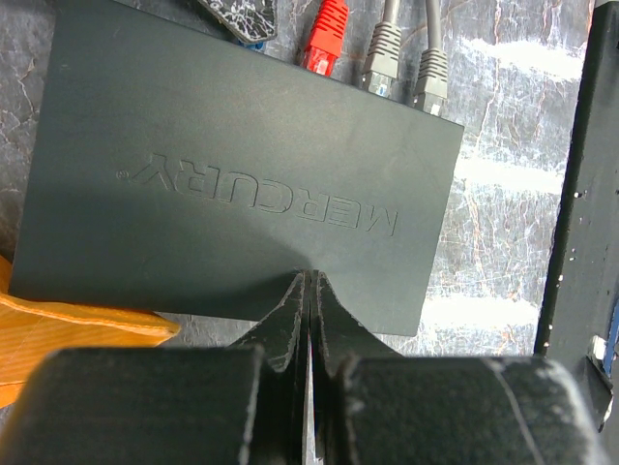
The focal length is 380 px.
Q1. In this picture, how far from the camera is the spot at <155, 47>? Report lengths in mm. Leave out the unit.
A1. 125

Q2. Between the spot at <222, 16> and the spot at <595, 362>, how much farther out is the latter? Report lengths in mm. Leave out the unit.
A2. 115

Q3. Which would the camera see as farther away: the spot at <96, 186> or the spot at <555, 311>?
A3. spot at <555, 311>

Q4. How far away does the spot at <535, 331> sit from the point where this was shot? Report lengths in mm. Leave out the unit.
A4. 240

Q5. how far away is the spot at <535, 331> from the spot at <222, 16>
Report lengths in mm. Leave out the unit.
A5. 248

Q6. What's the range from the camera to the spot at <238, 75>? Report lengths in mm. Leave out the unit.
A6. 135

